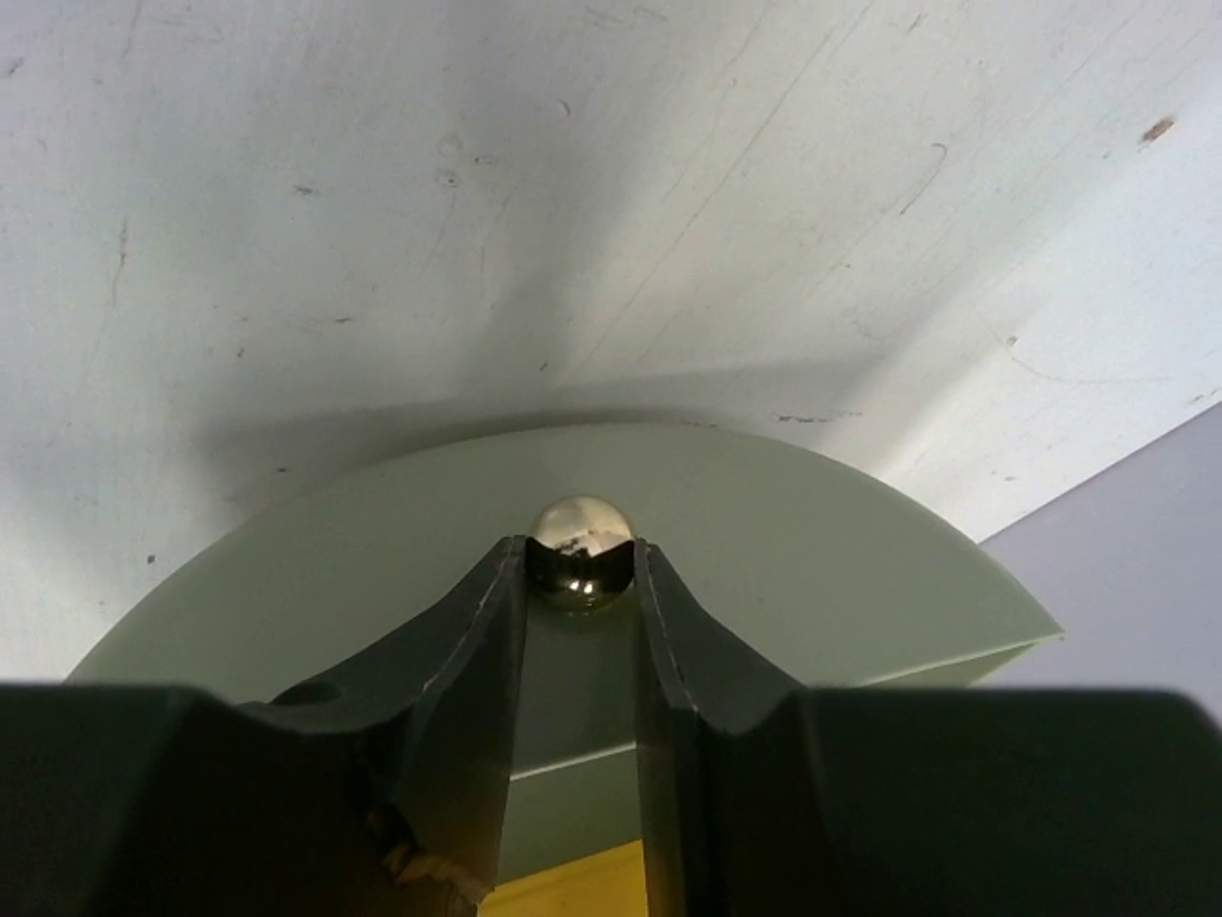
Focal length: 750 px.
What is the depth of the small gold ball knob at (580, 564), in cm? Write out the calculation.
Actual size ≈ 2.2 cm
Endpoints: (580, 497), (580, 610)
Size in the image = 610 - 497 = 113 px
Distance = focal length · actual size / size in the image = 750 · 2.2 / 113 = 14.6 cm
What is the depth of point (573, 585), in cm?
14.5
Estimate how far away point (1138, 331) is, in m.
0.250
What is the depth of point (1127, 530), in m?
0.359
